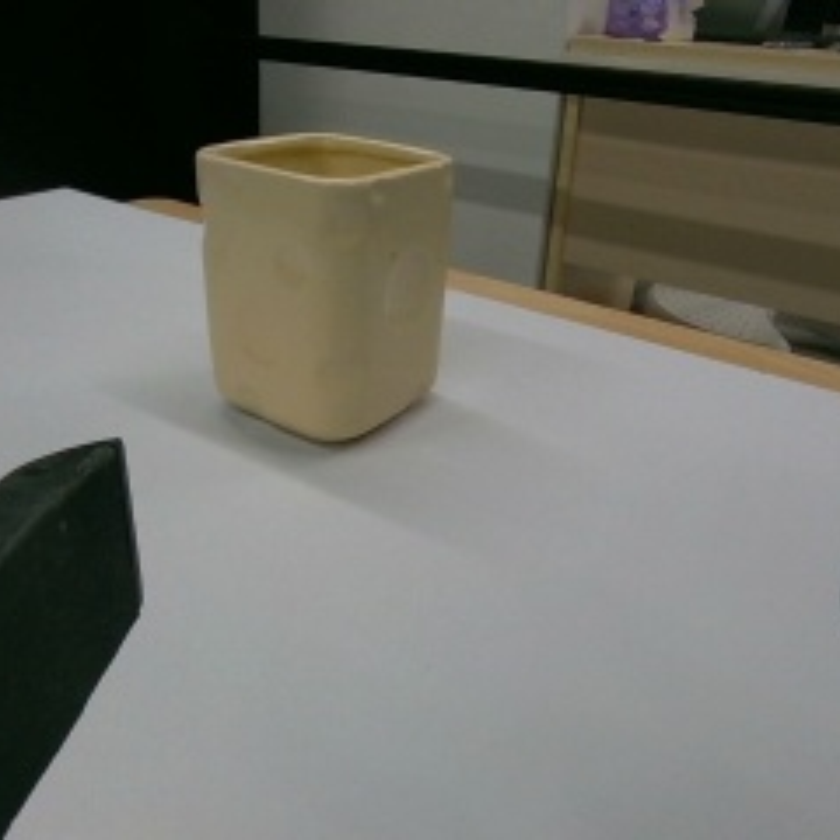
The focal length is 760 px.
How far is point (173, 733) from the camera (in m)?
0.188
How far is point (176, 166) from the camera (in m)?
1.592
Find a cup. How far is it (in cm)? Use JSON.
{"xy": [327, 281], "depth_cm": 27.3}
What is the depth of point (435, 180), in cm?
29.5
